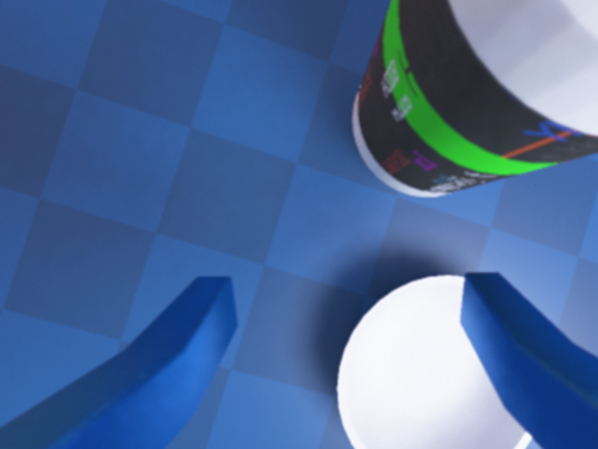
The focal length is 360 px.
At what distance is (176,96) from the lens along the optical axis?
15.8cm

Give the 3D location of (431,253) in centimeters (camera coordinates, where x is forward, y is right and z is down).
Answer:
(15.4, 6.0, 1.3)

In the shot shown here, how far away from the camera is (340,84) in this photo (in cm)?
15.6

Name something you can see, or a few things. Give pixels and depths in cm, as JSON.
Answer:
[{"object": "bottle", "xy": [573, 32], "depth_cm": 3.9}, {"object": "bowl", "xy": [424, 393], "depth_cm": 14.8}]

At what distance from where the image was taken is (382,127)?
0.112 m

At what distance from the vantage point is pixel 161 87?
158mm

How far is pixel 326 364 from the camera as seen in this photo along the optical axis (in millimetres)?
154

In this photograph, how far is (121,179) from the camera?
0.158 meters

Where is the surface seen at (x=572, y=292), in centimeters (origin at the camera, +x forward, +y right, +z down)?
(15.1, 12.8, 3.1)

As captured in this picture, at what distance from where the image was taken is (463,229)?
15.3 cm

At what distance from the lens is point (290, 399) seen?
15.4cm
